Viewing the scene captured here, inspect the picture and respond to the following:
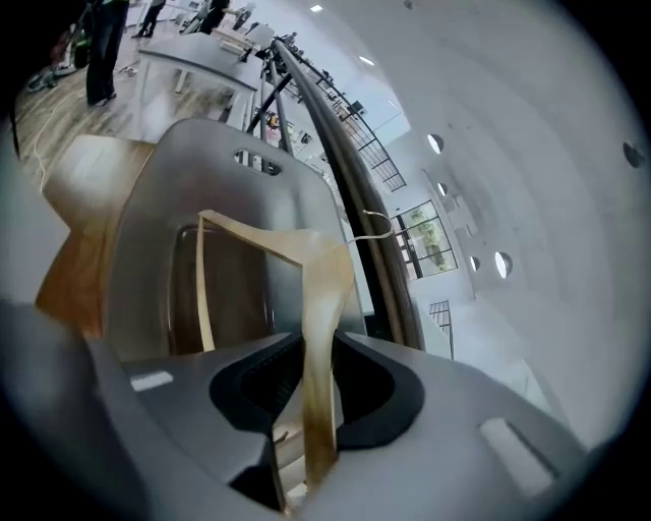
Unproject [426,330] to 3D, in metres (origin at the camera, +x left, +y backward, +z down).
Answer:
(-1.144, -1.389, 0.788)

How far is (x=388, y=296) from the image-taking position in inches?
10.59

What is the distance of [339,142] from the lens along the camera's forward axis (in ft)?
1.193

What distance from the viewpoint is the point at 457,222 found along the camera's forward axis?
4.381 metres

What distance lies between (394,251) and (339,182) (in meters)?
0.213

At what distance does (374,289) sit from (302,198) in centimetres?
21.3

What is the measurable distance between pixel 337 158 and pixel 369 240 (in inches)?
9.47

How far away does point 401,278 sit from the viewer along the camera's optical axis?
0.273 m

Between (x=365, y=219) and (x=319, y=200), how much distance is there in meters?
0.108

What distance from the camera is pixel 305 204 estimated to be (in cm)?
23.6

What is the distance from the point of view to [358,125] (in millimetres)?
4052

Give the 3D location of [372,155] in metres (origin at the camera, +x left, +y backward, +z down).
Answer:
(-1.961, -5.054, -3.869)

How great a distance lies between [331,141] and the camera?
1.232ft

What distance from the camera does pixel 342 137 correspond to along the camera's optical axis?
36.8 centimetres

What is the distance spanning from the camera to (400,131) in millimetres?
4189

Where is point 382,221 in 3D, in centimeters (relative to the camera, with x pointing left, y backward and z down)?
(-12.9, -30.4, -7.5)

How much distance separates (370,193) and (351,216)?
68 mm
